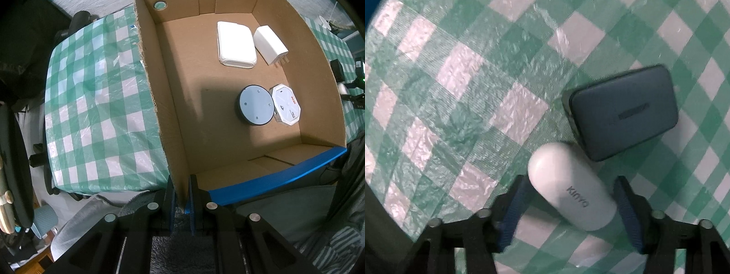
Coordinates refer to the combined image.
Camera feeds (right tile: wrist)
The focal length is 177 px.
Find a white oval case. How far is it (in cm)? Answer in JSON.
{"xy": [571, 190], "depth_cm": 10.4}
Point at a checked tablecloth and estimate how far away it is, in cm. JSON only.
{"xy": [462, 78], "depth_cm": 10.6}
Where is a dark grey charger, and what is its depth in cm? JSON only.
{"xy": [622, 116], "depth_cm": 9.0}
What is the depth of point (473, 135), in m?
0.114
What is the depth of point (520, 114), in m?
0.118
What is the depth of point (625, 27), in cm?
11.4
